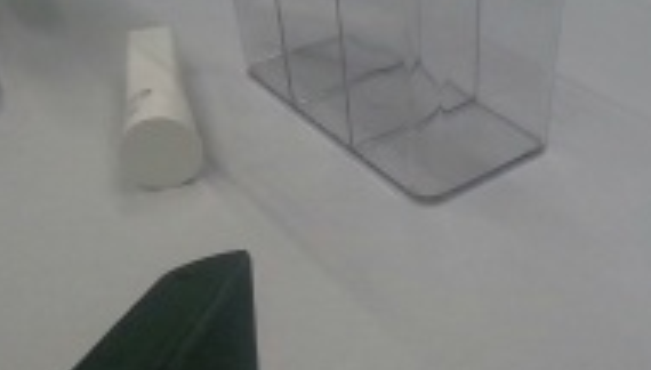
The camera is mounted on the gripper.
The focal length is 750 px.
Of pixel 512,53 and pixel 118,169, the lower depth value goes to pixel 512,53.
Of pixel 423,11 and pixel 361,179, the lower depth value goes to pixel 423,11.
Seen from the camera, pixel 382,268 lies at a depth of 221 mm.
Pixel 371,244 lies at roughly 231 mm from the camera.
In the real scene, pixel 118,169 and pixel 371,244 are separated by 101 mm, point to point.
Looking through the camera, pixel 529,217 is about 235 mm away.
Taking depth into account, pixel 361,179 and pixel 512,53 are 67 mm apart.
